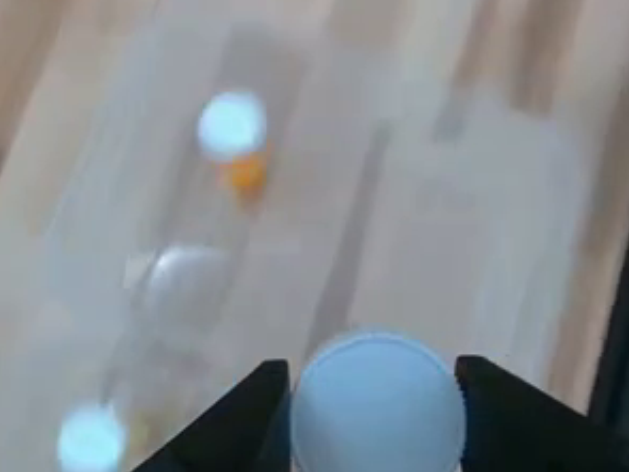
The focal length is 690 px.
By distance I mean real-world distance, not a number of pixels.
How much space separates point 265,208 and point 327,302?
0.06 metres

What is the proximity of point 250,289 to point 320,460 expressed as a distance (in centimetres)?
25.2

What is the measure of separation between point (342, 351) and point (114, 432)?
20.0 centimetres

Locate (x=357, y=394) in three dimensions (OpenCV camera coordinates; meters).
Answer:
(0.006, 0.023, 0.098)

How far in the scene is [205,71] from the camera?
1.206 ft

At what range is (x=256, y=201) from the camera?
1.170 feet

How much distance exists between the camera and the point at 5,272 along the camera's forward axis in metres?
0.34

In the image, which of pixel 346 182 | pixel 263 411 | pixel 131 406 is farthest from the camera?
pixel 346 182

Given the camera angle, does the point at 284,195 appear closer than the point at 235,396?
No

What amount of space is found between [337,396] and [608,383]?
0.28m

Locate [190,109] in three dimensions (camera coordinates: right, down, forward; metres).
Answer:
(-0.065, -0.065, 0.364)

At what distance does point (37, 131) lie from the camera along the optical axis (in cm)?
36.1

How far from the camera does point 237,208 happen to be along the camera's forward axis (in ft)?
1.17

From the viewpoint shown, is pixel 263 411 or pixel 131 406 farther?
pixel 131 406

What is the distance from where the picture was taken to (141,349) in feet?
1.11

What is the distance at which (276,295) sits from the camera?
1.140 ft

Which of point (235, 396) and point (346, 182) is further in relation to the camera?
point (346, 182)

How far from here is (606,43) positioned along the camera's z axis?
383 mm

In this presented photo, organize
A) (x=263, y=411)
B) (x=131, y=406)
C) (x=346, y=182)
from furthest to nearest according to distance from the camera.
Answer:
(x=346, y=182) → (x=131, y=406) → (x=263, y=411)

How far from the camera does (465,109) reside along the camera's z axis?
1.220 feet

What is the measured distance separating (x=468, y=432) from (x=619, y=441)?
0.03m

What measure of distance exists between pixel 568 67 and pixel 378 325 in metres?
0.17

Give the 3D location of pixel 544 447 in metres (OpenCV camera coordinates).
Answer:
(0.024, 0.022, 0.072)
